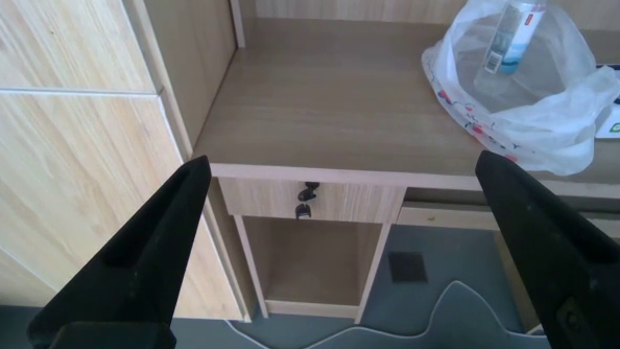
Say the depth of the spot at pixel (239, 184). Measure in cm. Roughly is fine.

54 cm from the camera.

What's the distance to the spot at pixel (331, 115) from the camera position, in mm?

Approximately 569 mm.

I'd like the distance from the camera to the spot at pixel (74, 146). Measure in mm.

I'd say 483 mm.

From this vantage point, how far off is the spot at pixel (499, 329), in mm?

1007 mm or so.

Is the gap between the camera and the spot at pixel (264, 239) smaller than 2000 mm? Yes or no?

Yes.

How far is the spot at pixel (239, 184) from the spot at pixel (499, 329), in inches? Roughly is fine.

I get 37 in.

